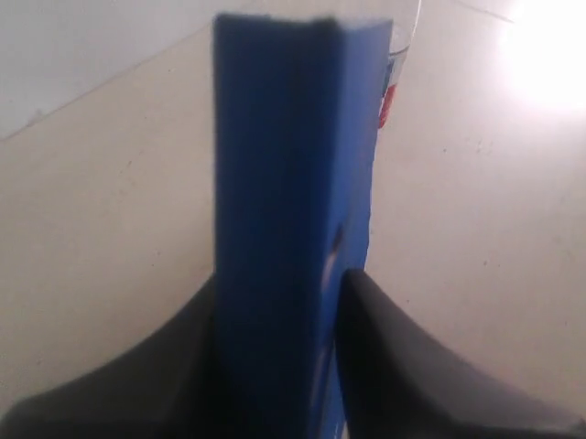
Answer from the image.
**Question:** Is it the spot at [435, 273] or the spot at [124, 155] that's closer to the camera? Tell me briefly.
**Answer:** Going with the spot at [435, 273].

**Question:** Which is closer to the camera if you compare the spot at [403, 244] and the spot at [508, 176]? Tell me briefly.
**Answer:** Should be the spot at [403, 244].

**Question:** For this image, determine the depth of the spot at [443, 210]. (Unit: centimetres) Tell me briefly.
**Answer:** It's about 43.9 centimeters away.

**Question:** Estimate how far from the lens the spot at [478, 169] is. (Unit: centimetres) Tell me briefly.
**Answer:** 48.1 centimeters from the camera.

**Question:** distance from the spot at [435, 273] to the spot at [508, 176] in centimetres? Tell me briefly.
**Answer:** Looks like 16.0 centimeters.

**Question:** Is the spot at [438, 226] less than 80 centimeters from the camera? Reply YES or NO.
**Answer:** YES.

